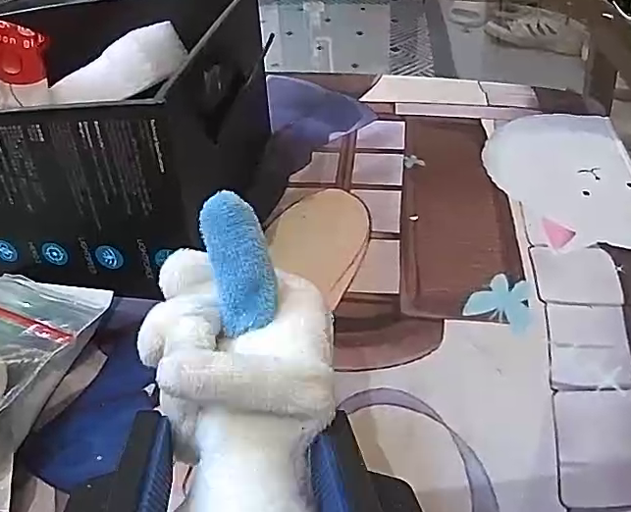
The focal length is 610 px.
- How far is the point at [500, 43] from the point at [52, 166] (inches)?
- 12.8in
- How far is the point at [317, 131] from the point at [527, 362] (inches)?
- 6.1in
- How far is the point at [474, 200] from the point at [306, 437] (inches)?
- 6.0in
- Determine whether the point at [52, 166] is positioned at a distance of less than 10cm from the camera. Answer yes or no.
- no
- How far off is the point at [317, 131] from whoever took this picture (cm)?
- 28.2cm
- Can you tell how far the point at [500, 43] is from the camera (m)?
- 0.386m
